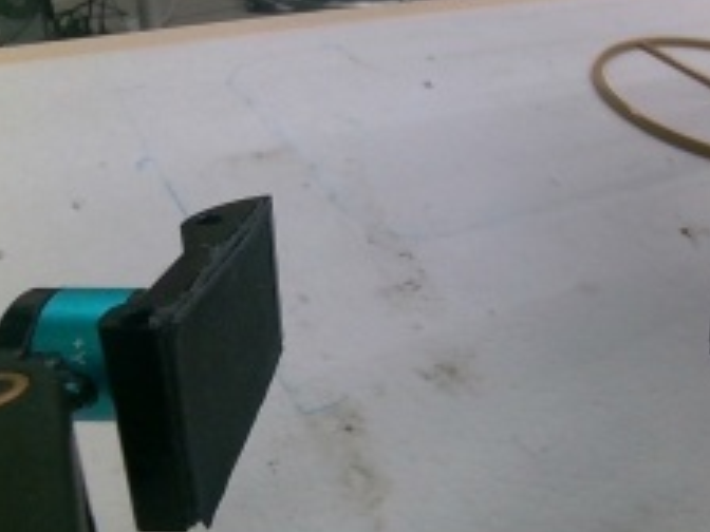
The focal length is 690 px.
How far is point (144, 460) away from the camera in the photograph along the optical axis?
0.076 metres

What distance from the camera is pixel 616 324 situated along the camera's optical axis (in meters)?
0.220

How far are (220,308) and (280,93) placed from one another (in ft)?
0.891

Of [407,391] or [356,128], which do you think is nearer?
[407,391]

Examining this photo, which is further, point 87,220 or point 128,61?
point 128,61

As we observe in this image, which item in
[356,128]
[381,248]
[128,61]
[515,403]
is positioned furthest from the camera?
[128,61]

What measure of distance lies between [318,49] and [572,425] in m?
0.272

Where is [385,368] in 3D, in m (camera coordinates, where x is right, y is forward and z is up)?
(0.009, 0.203, -0.030)

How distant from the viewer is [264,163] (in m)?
0.290

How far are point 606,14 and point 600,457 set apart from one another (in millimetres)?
386

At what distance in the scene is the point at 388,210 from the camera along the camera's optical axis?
26.6cm

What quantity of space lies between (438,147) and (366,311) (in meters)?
0.114

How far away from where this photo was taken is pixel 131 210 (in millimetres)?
260

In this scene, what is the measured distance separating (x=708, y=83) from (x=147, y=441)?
0.403 meters

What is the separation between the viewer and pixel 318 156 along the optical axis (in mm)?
295

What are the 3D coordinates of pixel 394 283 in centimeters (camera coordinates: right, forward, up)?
(1.4, 23.3, -0.6)

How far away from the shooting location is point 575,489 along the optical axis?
0.172 metres

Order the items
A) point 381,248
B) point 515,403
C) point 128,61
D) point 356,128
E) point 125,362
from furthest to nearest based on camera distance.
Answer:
point 128,61 > point 356,128 > point 381,248 > point 515,403 > point 125,362

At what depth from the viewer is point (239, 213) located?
98 mm

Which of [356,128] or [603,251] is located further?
[356,128]

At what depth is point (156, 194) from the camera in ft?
0.884

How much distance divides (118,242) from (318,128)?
0.109 m

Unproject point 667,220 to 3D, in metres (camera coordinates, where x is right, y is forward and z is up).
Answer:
(0.128, 0.268, 0.019)
